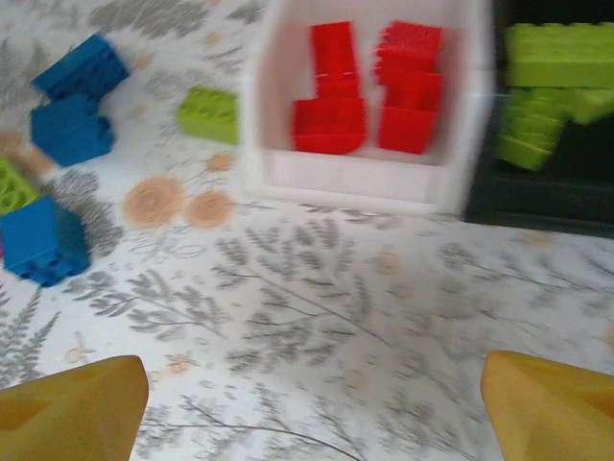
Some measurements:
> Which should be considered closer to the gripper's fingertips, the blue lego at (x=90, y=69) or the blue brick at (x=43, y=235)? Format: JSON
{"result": "blue brick"}
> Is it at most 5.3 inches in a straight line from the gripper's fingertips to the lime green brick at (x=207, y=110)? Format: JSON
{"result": false}
